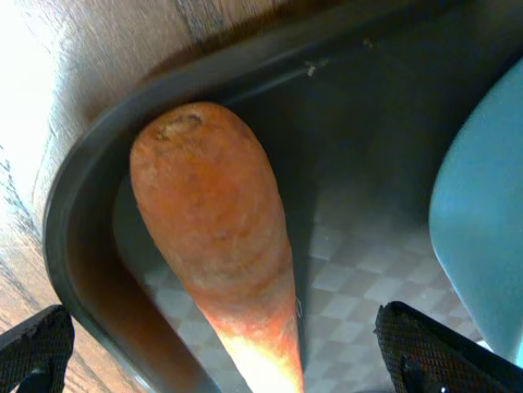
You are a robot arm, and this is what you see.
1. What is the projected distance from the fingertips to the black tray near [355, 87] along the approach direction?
I'd say 1.9 centimetres.
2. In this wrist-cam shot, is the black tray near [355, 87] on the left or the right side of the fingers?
Going by the photo, right.
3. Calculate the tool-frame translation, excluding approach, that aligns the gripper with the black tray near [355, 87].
The gripper should go 3.3 centimetres right and 5.8 centimetres up.
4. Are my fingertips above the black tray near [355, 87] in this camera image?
No.
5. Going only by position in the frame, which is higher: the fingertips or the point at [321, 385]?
The fingertips are higher in the frame.
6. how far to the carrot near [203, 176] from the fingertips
About 4.4 centimetres straight-line.
